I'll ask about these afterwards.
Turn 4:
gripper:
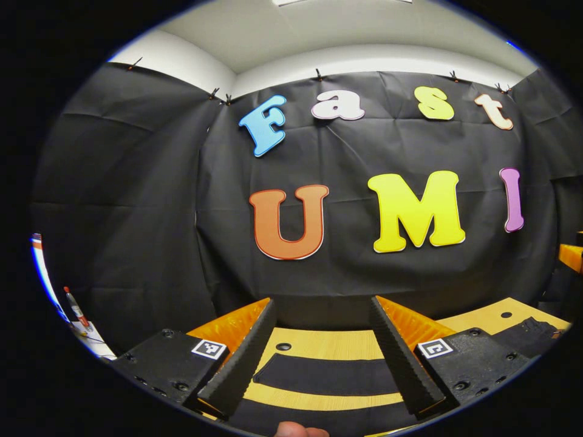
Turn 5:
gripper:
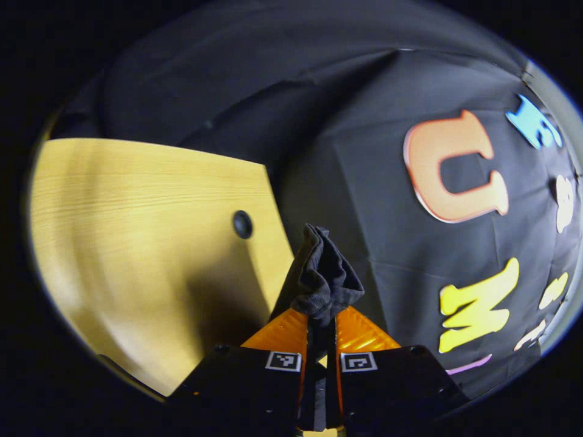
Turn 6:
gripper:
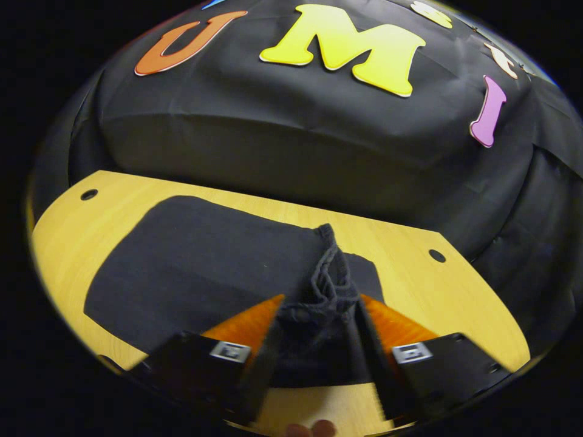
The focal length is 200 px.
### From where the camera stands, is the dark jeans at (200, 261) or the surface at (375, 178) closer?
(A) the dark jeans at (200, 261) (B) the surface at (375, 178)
(A)

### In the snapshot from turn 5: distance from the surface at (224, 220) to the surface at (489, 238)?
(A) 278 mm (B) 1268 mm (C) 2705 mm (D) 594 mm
(D)

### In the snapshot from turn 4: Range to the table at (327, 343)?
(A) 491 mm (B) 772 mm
(A)

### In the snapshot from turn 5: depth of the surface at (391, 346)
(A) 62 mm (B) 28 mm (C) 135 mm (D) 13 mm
(A)

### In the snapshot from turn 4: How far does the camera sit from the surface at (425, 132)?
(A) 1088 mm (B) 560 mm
(B)

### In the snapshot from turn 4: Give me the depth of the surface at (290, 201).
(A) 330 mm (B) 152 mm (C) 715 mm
(C)

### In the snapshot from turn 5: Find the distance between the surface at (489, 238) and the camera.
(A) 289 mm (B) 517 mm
(A)

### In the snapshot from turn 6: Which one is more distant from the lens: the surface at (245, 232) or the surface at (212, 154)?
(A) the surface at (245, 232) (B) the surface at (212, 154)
(B)

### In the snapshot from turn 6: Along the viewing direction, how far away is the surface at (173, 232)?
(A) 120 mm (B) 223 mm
(B)

